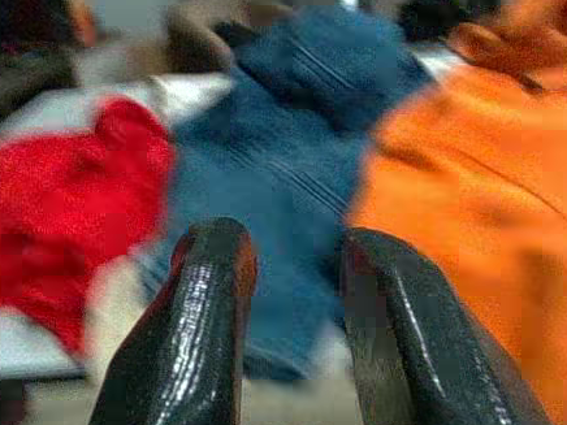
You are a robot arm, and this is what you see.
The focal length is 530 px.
If I'm looking through this camera, how far away is point (411, 125) (cm)? A rough figure will do. Digits only.
33

If I'm looking through this camera, how far away is the blue garment seen at (290, 155) (cm)? A rough figure will do. Digits only.
38

If I'm looking through this camera, how far away is point (158, 350) (cm)? A rough figure will do. Digits only.
6

If I'm looking through this camera, how far away is point (329, 90) (cm)? A rough figure will do. Digits only.
40

If I'm looking through this camera, how far away is point (268, 187) (cm)? A rough figure will do. Digits only.
34

